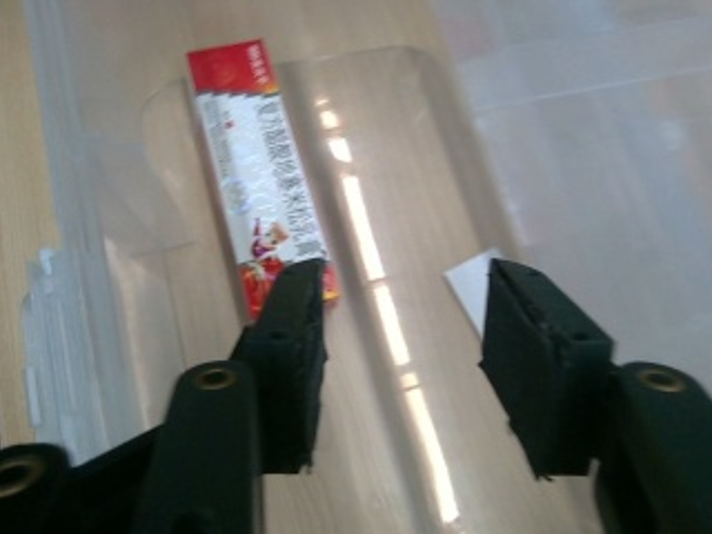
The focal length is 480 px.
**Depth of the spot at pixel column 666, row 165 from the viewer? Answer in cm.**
About 28.0 cm.

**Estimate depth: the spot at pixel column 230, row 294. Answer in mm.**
228 mm.

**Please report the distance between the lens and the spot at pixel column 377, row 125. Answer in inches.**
Estimated at 10.4 in.

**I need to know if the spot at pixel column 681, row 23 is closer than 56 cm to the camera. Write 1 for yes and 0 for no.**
1

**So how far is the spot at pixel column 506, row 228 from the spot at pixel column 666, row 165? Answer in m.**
~0.113 m

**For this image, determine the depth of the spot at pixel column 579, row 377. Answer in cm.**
Maybe 7.2 cm.

